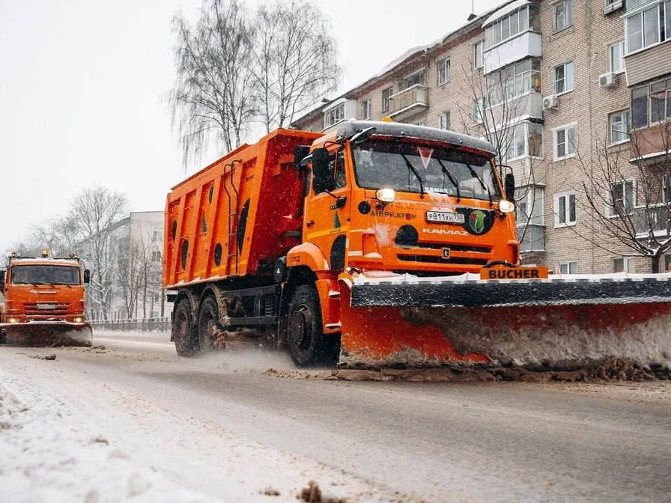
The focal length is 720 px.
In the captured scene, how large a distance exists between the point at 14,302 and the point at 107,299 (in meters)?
44.5

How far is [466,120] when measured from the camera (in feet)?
94.2

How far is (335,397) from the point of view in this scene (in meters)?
6.54

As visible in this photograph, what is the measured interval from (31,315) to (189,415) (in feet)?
52.4

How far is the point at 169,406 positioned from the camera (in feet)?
20.0

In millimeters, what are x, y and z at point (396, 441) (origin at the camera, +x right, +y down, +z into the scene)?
(372, 1159, 4401)

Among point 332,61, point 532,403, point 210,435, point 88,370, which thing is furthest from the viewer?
point 332,61

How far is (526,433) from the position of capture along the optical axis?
4.63m

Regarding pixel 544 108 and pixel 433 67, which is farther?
pixel 433 67

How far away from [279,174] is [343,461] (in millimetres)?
7133

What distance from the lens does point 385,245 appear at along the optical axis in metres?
8.16

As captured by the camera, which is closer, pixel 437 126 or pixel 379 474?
pixel 379 474

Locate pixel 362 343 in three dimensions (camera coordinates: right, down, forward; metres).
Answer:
(0.30, 0.98, 7.78)

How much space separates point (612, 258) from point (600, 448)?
840 inches

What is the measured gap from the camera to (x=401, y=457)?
12.9 ft

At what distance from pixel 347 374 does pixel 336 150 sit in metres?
2.73

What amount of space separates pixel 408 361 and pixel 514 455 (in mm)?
3908

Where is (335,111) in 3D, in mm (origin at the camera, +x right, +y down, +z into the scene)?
(-13, -7857, 40466)

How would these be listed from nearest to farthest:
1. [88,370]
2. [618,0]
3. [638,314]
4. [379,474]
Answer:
1. [379,474]
2. [638,314]
3. [88,370]
4. [618,0]

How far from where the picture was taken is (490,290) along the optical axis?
7.40 m

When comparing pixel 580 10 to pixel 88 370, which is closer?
pixel 88 370

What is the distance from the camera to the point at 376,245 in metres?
8.15

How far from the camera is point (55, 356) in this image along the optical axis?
503 inches
